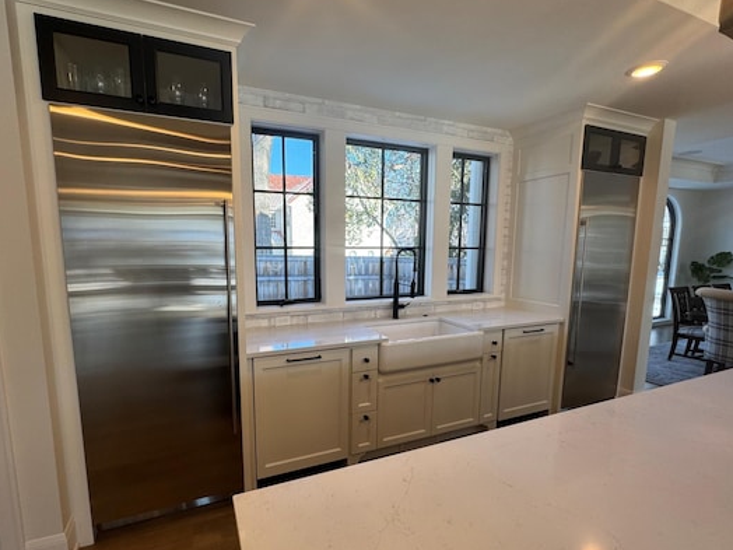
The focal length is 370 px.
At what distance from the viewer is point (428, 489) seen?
82 cm

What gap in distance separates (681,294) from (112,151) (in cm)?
651

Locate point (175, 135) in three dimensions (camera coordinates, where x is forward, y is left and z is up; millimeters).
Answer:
(1710, 894, 646)

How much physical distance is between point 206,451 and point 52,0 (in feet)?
6.96

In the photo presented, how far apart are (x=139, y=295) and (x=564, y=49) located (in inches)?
98.2

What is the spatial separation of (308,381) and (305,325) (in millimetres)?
635

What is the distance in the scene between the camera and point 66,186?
1522 millimetres

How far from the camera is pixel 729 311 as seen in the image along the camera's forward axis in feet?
12.1

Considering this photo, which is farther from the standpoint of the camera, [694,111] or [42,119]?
[694,111]

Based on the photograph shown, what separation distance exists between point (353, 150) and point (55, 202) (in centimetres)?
202

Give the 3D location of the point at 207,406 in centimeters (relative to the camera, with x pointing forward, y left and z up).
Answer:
(185, 83, -69)

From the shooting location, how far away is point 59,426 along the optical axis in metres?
1.55

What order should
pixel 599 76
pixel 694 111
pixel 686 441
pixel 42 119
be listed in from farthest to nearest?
pixel 694 111 → pixel 599 76 → pixel 42 119 → pixel 686 441

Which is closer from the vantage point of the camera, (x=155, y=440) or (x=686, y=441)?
(x=686, y=441)

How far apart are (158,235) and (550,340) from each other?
2930 mm

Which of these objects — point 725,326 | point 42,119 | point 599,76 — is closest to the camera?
point 42,119

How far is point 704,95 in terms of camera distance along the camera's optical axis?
2.74 meters

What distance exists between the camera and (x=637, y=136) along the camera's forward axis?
3.28 metres

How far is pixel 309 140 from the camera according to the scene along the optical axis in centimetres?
278

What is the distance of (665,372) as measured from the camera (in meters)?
4.51

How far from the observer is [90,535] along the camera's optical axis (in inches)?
64.5

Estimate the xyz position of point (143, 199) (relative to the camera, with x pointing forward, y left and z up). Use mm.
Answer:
(1651, 1023, 340)
